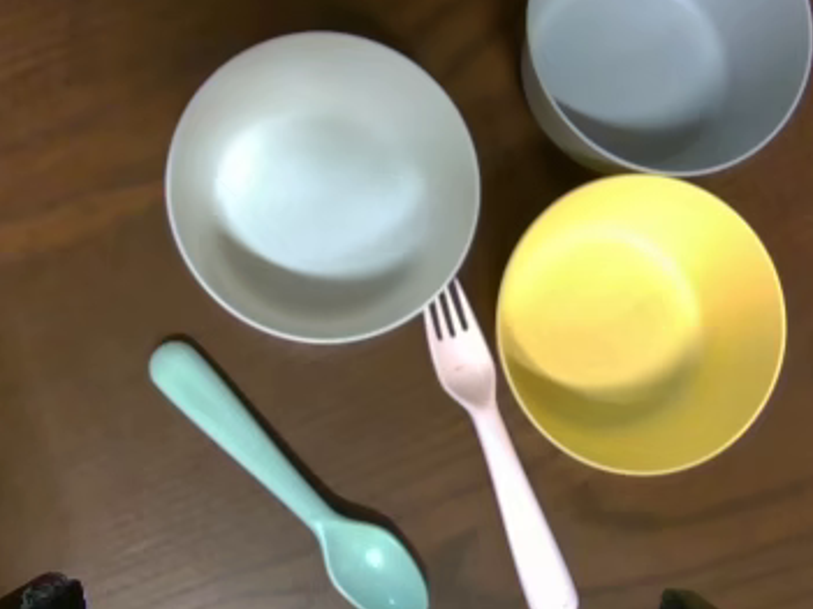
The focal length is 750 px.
From the image, the width of the yellow cup is estimated at 11.4 centimeters.
The depth of the fork is 33.1 centimeters.
A straight line from the yellow cup at pixel (640, 325) to the fork at pixel (455, 339) would be 8.5 centimeters long.
